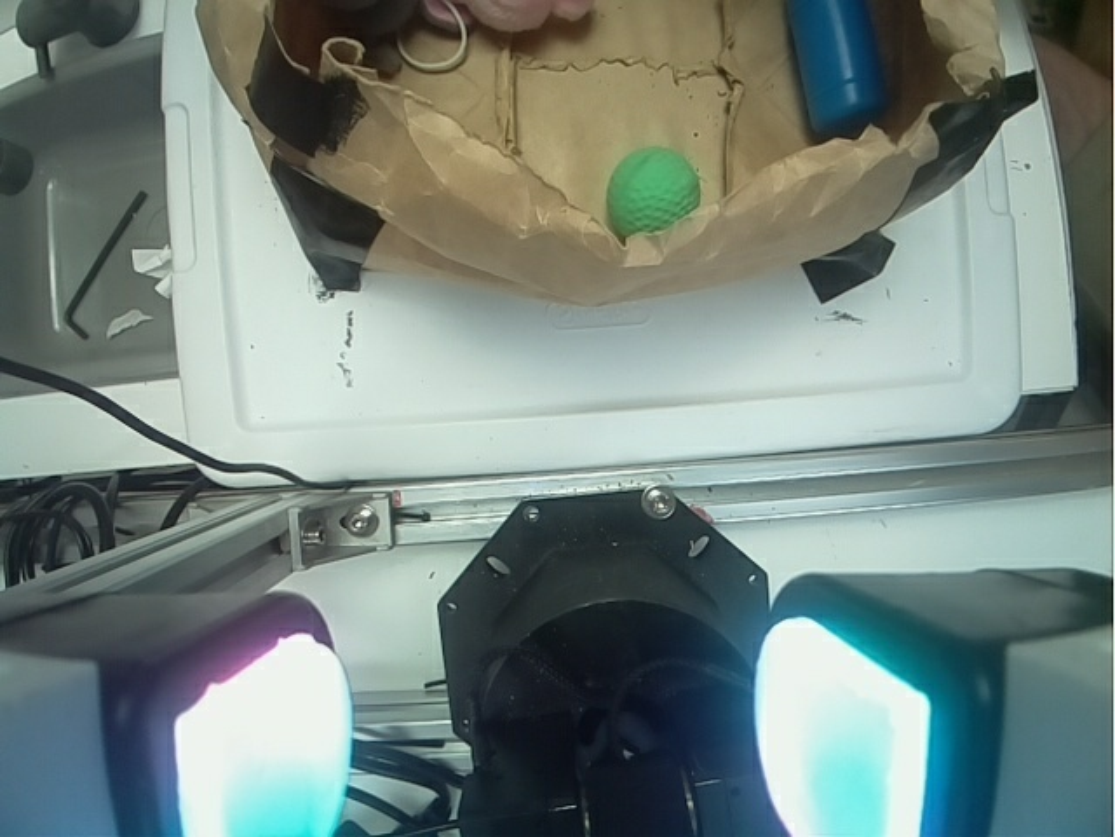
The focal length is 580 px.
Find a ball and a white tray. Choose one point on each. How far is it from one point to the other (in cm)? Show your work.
Ball: pixel (654, 189), depth ≈ 26.0 cm
White tray: pixel (612, 384), depth ≈ 28.5 cm
Offset across the image ≈ 8.9 cm
Depth offset = 28.5 - 26.0 = 2.5 cm
Distance = √(offset across the image² + depth offset²) = √(8.9² + 2.5²) = 9.2 cm
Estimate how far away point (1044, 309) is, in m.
0.27
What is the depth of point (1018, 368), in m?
0.27
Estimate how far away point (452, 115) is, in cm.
28.0
